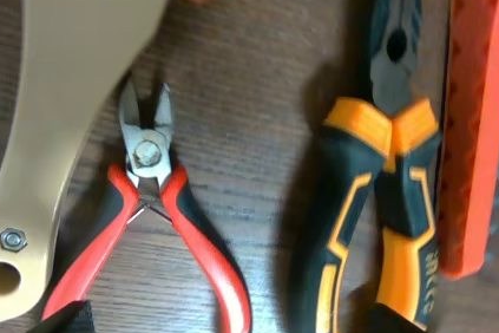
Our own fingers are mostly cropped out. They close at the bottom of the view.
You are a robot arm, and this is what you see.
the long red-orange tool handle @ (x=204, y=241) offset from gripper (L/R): 0.006m left
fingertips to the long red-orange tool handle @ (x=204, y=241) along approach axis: 0.036m
